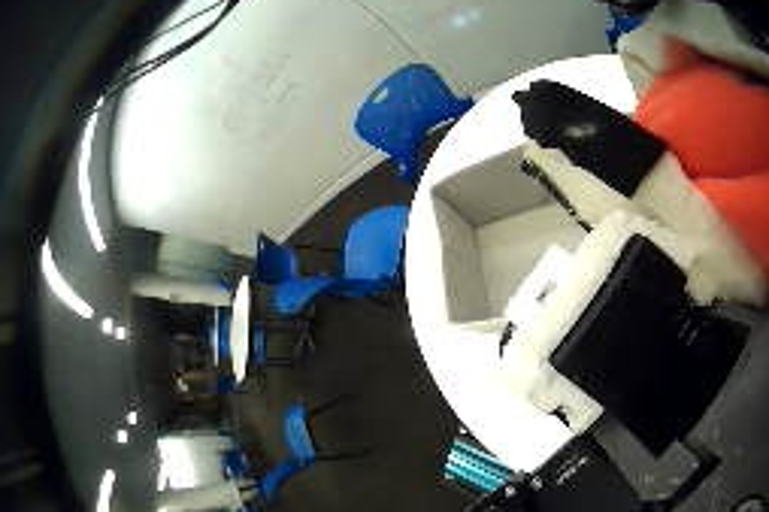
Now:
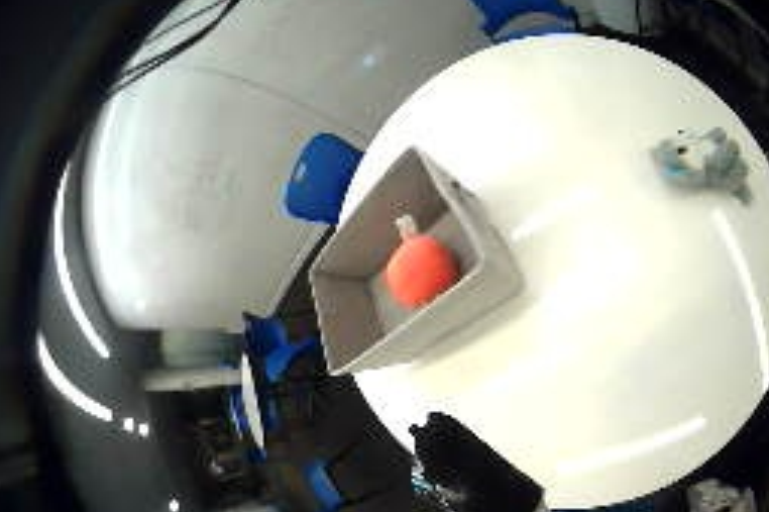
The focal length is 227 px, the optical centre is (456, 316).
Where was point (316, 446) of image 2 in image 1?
[293, 390]
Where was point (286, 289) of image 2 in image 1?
[309, 217]
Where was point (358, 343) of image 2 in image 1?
[471, 295]
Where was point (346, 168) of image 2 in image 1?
[435, 105]
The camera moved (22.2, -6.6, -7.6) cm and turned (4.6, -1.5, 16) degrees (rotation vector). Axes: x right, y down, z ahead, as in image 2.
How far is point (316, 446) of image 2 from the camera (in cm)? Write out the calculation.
Match in image 1: (293, 390)
Lens distortion: too large to triangulate
Depth ≈ 243.4 cm
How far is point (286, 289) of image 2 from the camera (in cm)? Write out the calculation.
Match in image 1: (309, 217)
Lens distortion: too large to triangulate
Depth ≈ 293.2 cm
